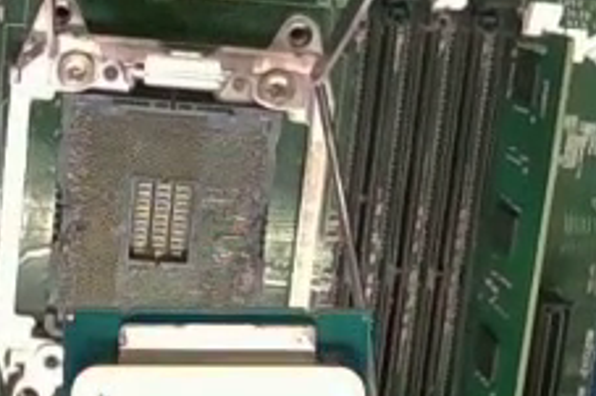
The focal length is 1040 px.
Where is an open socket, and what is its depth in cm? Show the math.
Pixel: (166, 200)
Edge pixels: (4, 147), (324, 195)
Size in the image = √((324 - 4)² + (195 - 147)²) = 324 px
Real size ≈ 7.7 cm
Depth = focal length · real size / size in the image = 1040 · 7.7 / 324 = 24.7 cm
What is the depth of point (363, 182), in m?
0.25
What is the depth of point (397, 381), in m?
0.26
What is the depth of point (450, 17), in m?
0.24
